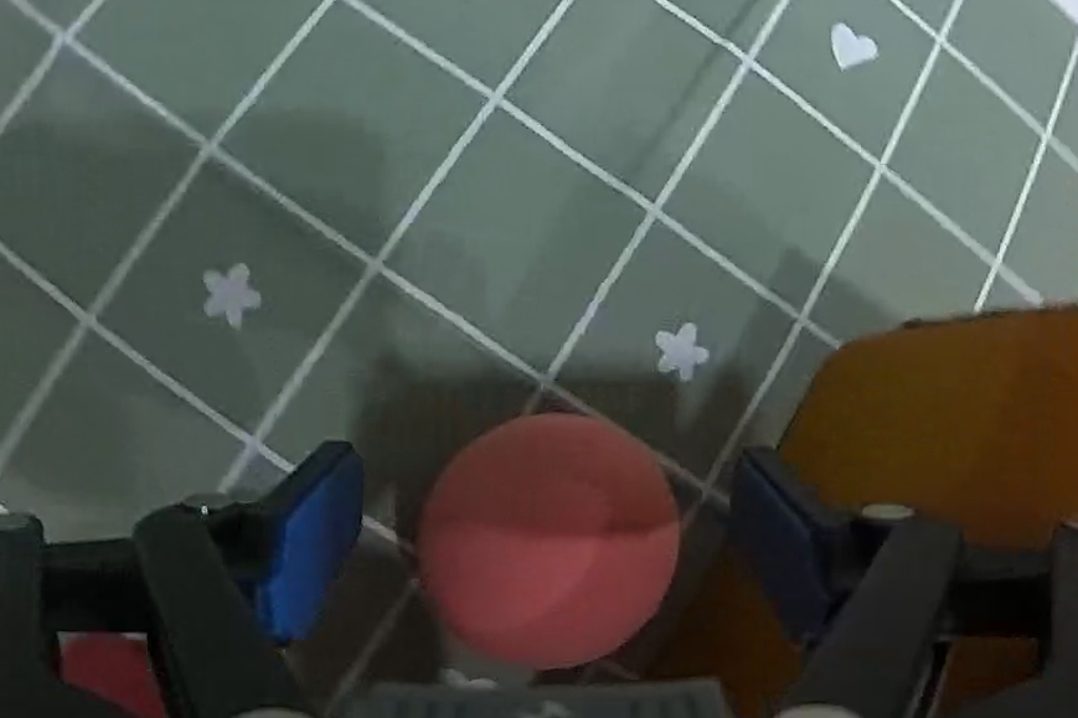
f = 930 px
Ignore everything else; how wide is the salmon-pink ball at pixel (550, 563)? Roughly is fine. about 5 cm
Camera-to-salmon-pink ball at pixel (550, 563) range? Roughly is fine. about 16 cm
How far away from the viewer does the orange box at pixel (996, 416) sit? Roughly is fine. about 14 cm
